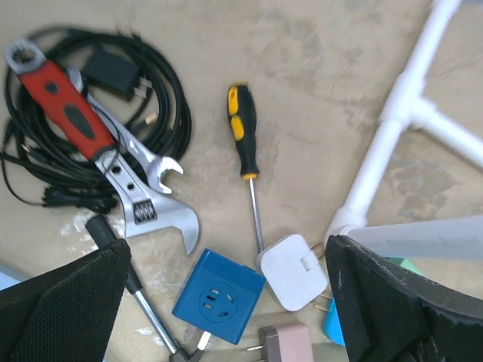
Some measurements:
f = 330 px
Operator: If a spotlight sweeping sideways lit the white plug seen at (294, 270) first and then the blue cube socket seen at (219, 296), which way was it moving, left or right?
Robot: left
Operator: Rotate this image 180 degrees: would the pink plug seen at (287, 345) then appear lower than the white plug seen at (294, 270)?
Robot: no
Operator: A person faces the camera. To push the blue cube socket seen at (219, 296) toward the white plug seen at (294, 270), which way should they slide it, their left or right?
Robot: left
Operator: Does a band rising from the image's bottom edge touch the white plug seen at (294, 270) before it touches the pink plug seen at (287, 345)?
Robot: no
